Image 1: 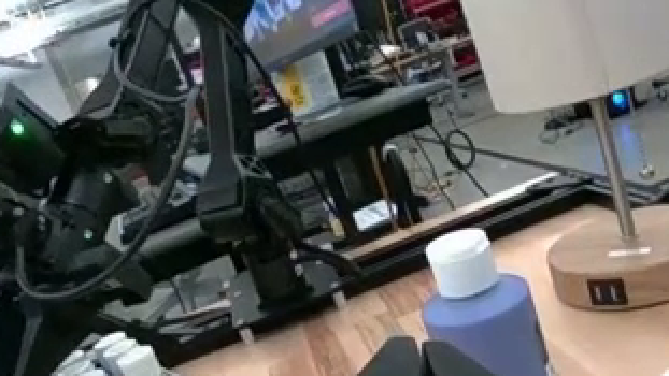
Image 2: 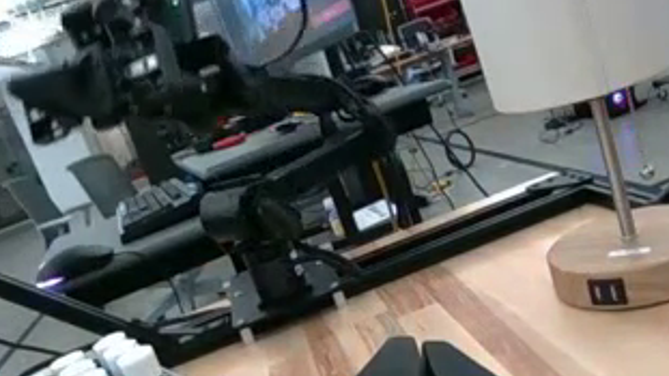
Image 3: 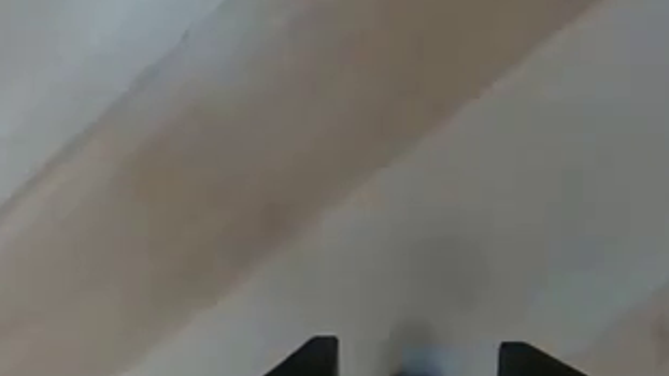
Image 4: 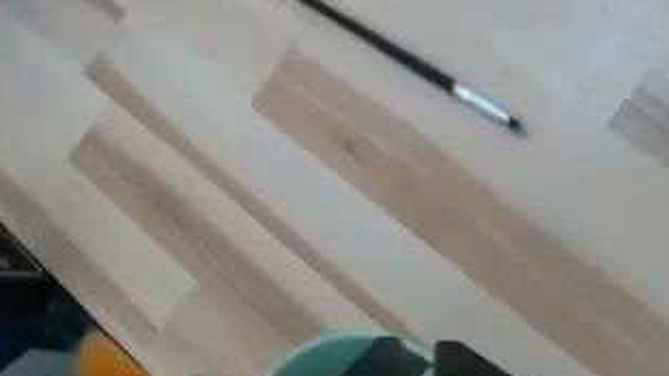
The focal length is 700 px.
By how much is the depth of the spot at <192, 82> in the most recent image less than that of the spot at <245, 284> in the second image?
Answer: 46.8 cm
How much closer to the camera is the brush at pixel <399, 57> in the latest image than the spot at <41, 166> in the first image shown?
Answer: 21.6 cm
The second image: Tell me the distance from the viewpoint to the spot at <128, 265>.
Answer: 110.8 cm
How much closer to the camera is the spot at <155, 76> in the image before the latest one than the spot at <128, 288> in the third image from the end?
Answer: 99.8 cm
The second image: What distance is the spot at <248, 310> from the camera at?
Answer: 77.1 cm
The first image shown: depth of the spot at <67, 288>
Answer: 50.8 cm
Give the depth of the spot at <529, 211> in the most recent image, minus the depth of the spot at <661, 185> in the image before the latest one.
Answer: 20.4 cm
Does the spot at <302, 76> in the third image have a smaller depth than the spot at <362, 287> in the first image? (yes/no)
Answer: yes
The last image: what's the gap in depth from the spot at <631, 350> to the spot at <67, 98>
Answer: 12.6 cm
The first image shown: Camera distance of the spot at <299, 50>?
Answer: 128.2 cm
